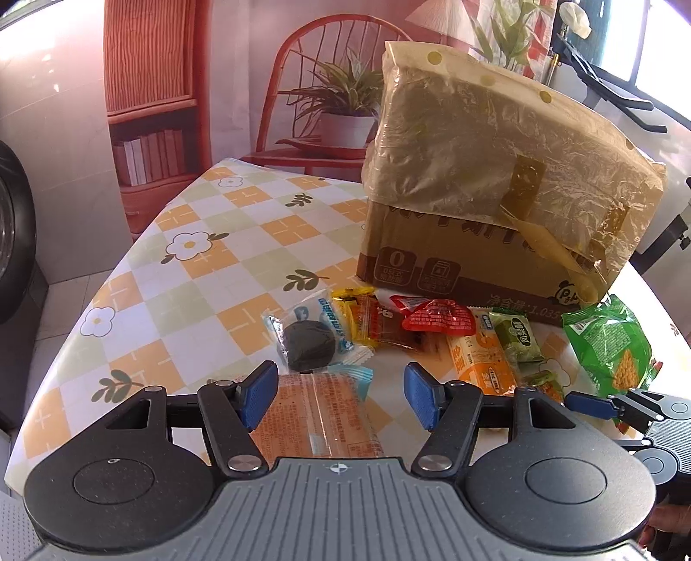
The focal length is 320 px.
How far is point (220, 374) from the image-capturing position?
0.233m

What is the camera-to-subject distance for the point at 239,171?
0.513m

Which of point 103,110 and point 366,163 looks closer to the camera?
point 366,163

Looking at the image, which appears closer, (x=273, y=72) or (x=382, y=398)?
(x=382, y=398)

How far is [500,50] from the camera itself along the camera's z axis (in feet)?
2.158

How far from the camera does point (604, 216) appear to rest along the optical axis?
0.219 metres

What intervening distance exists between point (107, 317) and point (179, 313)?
79 millimetres

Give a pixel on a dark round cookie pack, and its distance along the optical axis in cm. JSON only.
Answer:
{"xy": [309, 340], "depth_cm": 23.9}

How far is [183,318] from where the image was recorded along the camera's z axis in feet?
0.876

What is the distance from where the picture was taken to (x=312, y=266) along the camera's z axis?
13.44 inches

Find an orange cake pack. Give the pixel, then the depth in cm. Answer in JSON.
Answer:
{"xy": [319, 414], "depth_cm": 18.0}

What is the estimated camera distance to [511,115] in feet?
0.620

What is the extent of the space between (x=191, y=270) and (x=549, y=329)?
0.402 meters

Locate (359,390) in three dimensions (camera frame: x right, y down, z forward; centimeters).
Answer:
(1.4, 6.7, 21.2)

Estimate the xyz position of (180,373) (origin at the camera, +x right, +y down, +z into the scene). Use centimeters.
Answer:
(-12.5, 6.4, 22.7)

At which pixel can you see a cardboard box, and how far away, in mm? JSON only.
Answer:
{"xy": [475, 241], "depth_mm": 270}

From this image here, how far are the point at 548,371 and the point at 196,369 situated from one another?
12.84 inches

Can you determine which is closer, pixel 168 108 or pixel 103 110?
pixel 168 108

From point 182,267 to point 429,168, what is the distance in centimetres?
26.1

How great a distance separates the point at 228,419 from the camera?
7.7 cm
